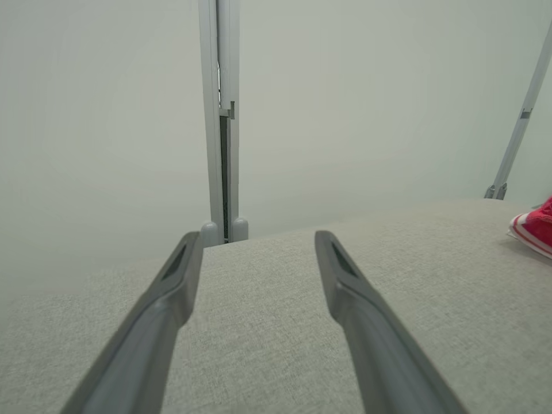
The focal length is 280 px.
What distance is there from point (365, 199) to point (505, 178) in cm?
64.5

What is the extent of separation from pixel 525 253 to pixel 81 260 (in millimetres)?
760

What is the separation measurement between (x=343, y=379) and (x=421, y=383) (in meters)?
0.146

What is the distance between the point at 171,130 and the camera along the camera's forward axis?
1.833ft

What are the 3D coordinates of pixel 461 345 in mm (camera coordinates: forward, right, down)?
(208, 141, 105)

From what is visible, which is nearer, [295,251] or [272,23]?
[295,251]

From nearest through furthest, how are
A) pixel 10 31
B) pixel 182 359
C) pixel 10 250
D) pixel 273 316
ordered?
pixel 182 359 < pixel 273 316 < pixel 10 31 < pixel 10 250

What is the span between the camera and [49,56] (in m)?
0.436

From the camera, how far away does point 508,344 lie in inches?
8.37

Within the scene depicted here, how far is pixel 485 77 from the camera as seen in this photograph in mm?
851

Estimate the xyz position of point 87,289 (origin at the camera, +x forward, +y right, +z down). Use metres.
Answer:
(0.262, -0.184, 0.080)

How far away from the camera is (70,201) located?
0.525 m

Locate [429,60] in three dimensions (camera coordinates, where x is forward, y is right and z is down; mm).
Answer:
(745, 401, -382)

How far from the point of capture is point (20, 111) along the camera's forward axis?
44.3 centimetres

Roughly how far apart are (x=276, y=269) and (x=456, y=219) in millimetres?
327

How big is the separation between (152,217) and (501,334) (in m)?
0.596

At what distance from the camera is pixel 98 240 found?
0.573m

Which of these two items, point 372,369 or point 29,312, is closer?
point 372,369

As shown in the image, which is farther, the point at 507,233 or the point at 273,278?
the point at 507,233

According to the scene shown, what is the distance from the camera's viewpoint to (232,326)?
21.7 centimetres

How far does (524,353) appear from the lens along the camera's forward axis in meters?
0.205

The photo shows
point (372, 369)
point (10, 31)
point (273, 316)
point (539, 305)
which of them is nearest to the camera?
point (372, 369)

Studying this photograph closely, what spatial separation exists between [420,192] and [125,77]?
877 mm
